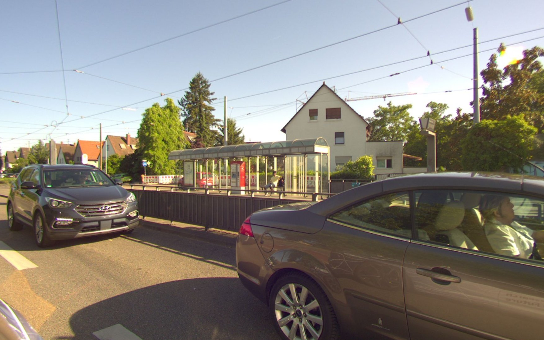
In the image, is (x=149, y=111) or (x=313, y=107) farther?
(x=149, y=111)

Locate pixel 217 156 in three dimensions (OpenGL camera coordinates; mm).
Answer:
(-3369, 818, -19038)

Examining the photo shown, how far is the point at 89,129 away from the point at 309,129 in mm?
22786

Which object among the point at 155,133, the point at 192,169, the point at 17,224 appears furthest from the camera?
the point at 155,133

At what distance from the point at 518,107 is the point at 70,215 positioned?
92.5ft

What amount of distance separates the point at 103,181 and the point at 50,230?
7.01 feet

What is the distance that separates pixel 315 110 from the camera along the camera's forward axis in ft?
121

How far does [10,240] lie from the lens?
6664 mm

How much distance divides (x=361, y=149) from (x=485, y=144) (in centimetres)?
1653

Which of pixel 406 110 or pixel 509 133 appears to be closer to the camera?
pixel 509 133

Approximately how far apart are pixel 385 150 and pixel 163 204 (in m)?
30.7

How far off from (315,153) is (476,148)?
10.8 metres

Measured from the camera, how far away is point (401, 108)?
55.0m

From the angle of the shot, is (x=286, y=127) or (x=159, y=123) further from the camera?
(x=159, y=123)

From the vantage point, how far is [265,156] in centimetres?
1829

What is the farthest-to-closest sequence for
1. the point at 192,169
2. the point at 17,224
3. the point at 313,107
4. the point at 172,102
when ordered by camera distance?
the point at 172,102
the point at 313,107
the point at 192,169
the point at 17,224

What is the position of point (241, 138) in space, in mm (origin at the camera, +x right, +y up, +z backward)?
(-6276, 6430, -64502)

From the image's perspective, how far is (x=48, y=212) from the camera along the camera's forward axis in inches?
232

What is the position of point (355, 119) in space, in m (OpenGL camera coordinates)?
(9.49, 5.59, -35.49)

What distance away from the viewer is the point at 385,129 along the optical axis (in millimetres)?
56506

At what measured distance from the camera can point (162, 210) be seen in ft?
26.6

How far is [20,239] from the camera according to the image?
22.4 feet

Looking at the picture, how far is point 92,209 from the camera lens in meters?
6.27
